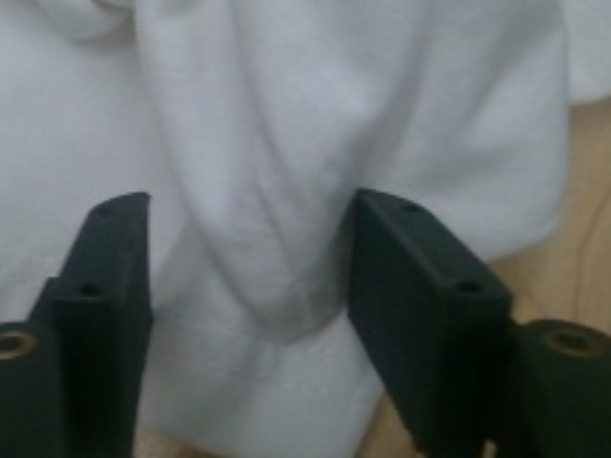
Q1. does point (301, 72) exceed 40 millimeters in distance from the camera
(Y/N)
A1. Y

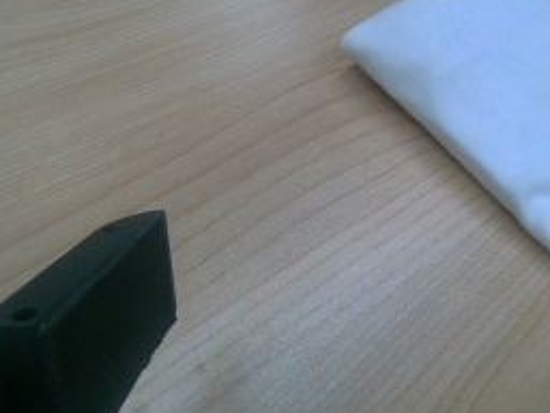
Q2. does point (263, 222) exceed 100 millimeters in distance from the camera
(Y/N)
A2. Y

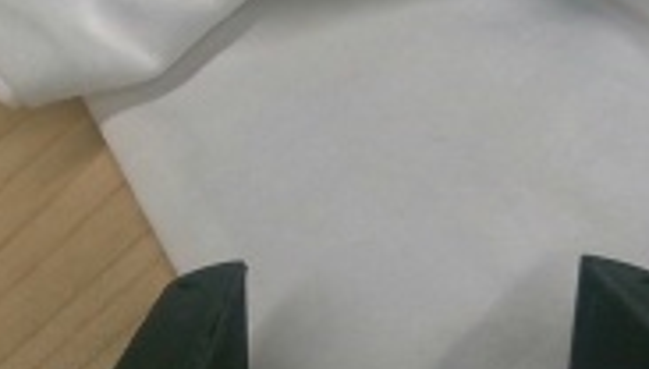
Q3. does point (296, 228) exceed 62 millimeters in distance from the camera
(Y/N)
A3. Y

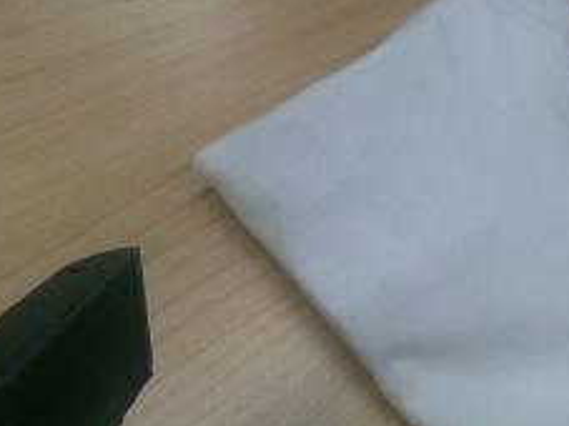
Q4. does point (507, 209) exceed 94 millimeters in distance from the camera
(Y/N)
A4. Y

